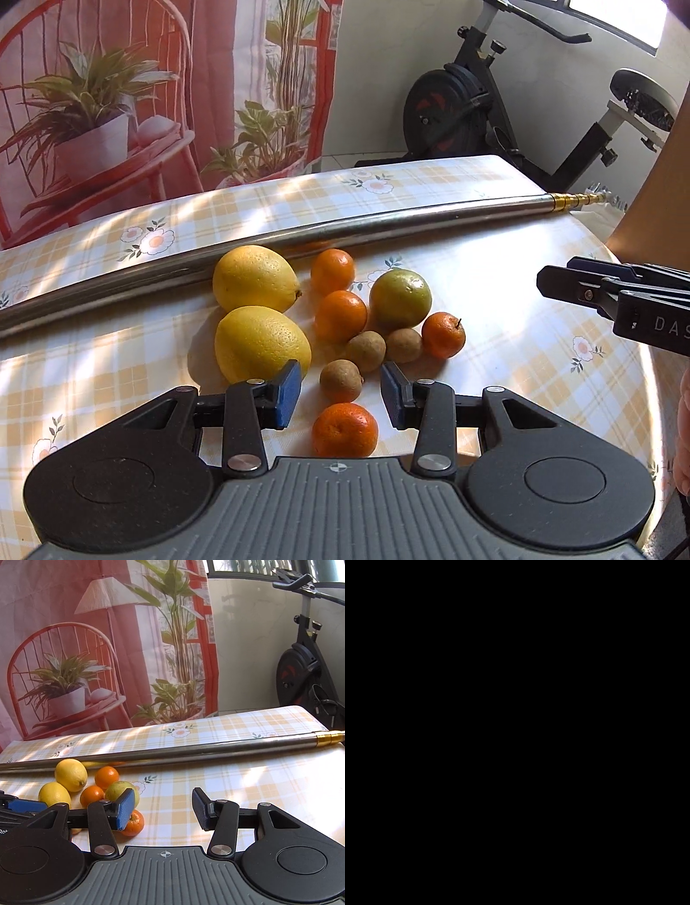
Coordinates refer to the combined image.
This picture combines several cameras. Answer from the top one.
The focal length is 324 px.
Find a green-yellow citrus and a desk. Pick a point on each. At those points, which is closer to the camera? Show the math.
Green-yellow citrus: pixel (400, 298), depth ≈ 23.1 cm
Desk: pixel (518, 302), depth ≈ 28.9 cm
Depths: 23.1 < 28.9
Closer to the camera: green-yellow citrus
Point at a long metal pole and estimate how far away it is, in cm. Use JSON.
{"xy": [345, 228], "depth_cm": 28.8}
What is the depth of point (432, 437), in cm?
7.0
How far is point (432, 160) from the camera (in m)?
0.481
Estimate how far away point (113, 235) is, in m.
0.293
